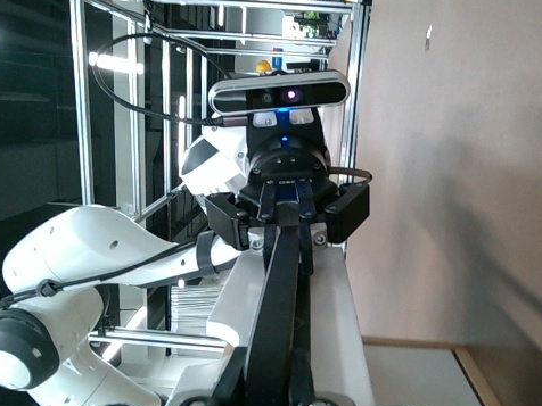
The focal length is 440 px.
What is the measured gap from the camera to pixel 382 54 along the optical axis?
3.094ft

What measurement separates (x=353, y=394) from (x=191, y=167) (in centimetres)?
33.1

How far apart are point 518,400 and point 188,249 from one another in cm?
36.0

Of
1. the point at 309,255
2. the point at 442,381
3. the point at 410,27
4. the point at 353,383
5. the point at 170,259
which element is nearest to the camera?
the point at 353,383

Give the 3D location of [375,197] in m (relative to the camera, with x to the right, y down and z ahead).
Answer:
(0.217, -0.012, 0.904)

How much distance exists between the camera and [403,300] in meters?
0.598

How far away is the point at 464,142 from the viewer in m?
0.415

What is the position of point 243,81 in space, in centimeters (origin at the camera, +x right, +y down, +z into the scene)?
(-2.1, -9.2, 33.8)

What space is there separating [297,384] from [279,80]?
0.823 ft

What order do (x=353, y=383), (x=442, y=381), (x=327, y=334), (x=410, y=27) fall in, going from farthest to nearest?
(x=410, y=27) > (x=442, y=381) > (x=327, y=334) > (x=353, y=383)

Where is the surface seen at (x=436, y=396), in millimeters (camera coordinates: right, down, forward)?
(116, 136, 297)

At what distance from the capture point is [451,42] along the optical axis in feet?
1.557

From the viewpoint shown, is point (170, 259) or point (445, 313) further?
point (170, 259)

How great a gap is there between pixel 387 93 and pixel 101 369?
0.687m

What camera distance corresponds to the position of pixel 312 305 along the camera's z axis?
212mm

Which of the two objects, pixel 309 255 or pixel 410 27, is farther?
pixel 410 27

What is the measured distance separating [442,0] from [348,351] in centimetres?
49.3

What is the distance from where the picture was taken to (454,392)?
0.303 metres

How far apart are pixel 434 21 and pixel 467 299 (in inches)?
14.34

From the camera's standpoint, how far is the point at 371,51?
1.121 meters

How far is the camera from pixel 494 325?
1.043ft

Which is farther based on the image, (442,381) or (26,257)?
(26,257)

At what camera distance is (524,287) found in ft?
0.922
